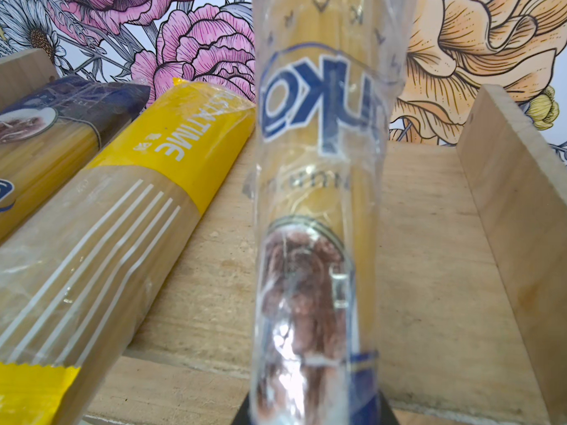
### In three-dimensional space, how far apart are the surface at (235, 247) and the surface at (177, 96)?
5.5 in.

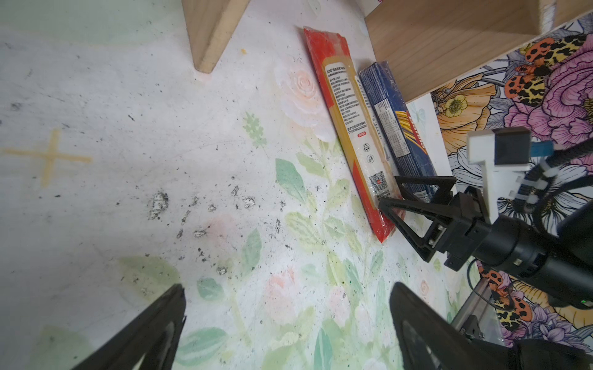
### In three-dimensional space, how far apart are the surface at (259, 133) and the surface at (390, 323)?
11.3 in.

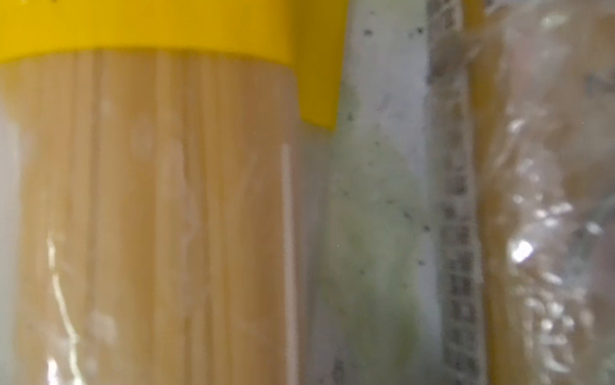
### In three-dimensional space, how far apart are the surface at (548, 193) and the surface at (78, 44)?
2.8 in.

